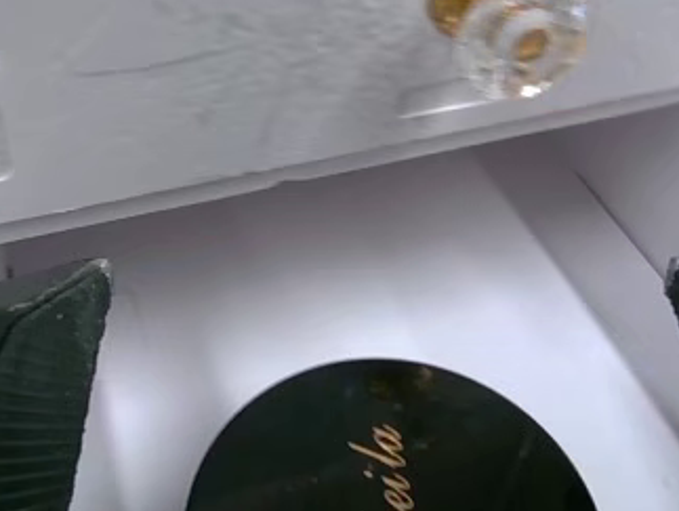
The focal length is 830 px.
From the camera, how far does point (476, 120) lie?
0.122m

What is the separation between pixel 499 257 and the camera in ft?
0.606

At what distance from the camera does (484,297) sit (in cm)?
17.7

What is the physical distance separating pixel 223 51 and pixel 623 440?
0.113m

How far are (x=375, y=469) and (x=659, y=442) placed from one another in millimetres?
94

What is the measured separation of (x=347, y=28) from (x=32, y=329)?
5.5cm

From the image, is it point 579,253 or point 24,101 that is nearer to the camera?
point 24,101

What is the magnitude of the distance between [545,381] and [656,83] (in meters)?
0.064

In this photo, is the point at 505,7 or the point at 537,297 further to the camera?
the point at 537,297

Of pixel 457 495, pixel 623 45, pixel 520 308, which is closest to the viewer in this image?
pixel 457 495

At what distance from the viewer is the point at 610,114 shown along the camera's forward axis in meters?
0.138

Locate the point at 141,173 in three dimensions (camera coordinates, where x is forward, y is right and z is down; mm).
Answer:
(105, -25, -11)

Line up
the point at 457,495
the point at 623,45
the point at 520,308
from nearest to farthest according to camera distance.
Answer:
the point at 457,495 < the point at 623,45 < the point at 520,308

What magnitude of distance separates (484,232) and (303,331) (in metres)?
0.051

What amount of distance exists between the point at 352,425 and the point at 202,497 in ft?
0.077

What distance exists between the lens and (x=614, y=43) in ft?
0.405

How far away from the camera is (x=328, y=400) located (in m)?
0.102

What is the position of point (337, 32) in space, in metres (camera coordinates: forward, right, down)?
(0.103, 0.000, -0.028)

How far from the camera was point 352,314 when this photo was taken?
0.168 metres

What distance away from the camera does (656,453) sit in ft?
0.537

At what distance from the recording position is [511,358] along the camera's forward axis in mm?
169

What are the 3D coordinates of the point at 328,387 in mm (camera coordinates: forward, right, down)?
(104, -2, 16)

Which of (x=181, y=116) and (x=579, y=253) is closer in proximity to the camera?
(x=181, y=116)
